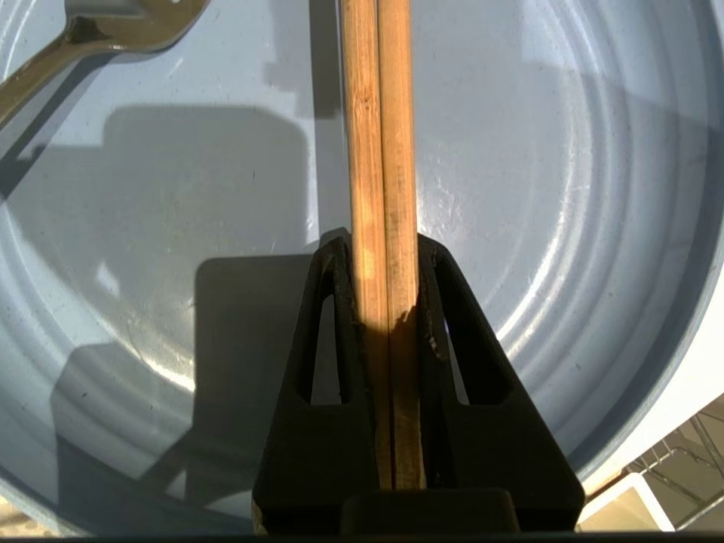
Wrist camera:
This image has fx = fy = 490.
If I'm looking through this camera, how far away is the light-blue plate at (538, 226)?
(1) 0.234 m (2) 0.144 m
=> 2
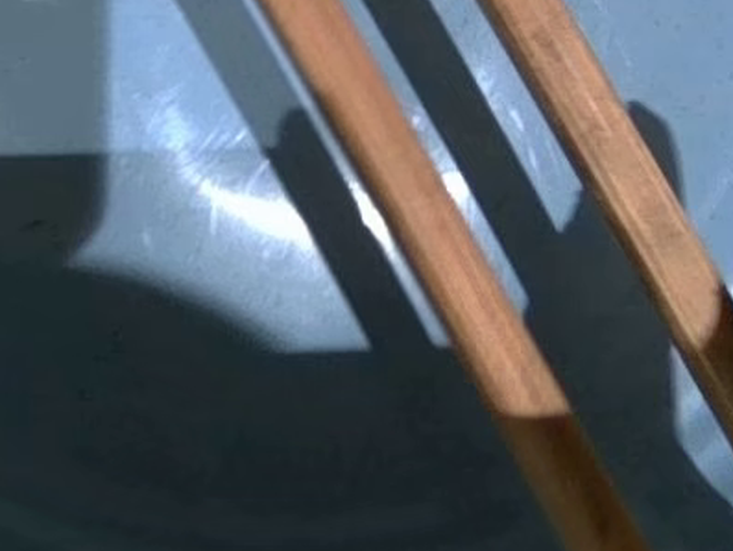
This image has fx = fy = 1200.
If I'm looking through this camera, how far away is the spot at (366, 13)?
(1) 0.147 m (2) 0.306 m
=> 1
